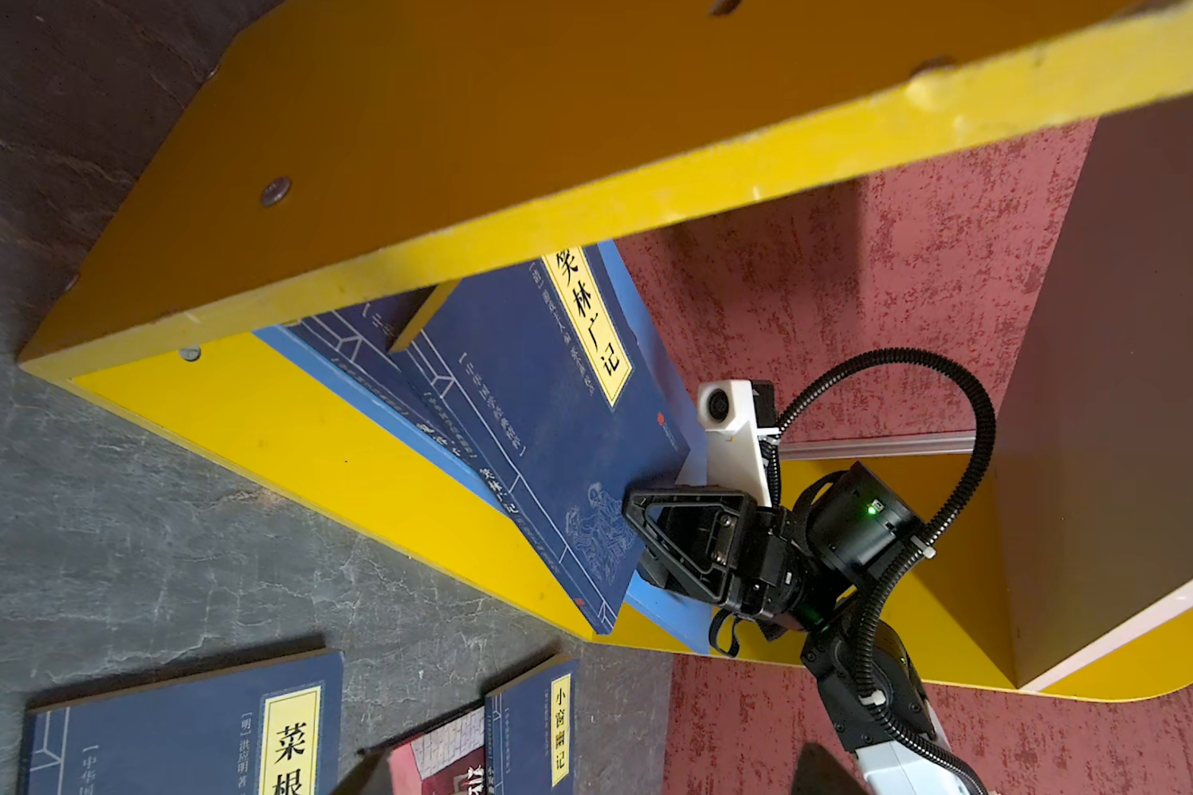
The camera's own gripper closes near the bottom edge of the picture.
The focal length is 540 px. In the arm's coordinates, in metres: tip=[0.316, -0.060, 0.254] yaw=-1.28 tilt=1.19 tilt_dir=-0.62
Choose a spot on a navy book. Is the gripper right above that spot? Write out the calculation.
Navy book: pixel (178, 774)
Where the gripper would land: (7, 662)
Gap right in the image ≈ 0.057 m
Gap up in the image ≈ -0.055 m
Image right, in the arm's axes = (cos(yaw), sin(yaw)) = (cos(-1.28), sin(-1.28)) = (0.287, -0.958)
Image up, in the arm's axes = (-sin(yaw), cos(yaw)) = (0.958, 0.287)
Move = gap right × image right + gap up × image up = 0.057 × (0.287, -0.958) + (-0.055) × (0.958, 0.287) = (-0.036, -0.070) m
Goal = tip + move = (0.316, -0.060) + (-0.036, -0.070) = (0.280, -0.130) m
Length of the move = √((-0.036)² + (-0.070)²) = 0.079 m
Lined up (within 0.02 m)? 0.079 ≥ 0.02, so no
